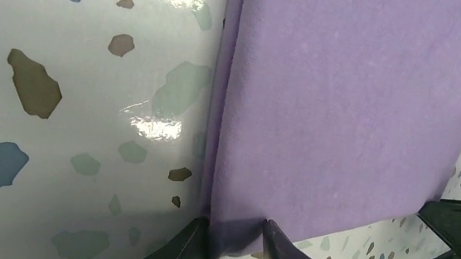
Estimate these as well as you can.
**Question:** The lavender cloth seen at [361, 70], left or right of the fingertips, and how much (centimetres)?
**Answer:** right 6.4 centimetres

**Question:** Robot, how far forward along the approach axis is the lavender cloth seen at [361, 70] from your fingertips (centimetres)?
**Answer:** ~6.7 centimetres

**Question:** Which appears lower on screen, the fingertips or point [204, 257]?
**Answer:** point [204, 257]

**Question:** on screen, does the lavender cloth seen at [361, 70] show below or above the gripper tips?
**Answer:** above

